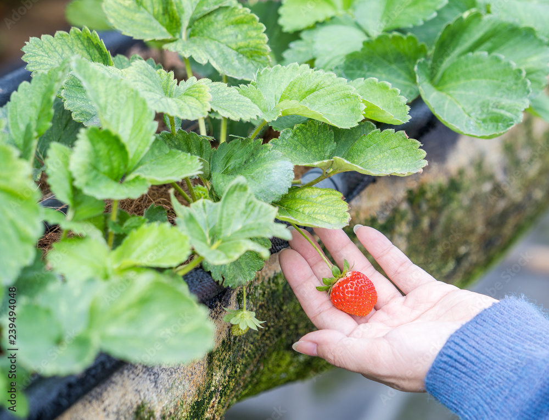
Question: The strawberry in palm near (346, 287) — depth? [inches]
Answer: 13.4

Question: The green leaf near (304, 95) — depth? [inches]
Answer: 13.4

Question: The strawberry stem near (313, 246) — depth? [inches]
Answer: 13.7

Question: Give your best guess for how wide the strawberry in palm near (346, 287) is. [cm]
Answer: 2.5

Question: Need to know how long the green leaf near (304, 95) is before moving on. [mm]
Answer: 74

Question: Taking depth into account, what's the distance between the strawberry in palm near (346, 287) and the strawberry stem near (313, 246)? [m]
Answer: 0.032

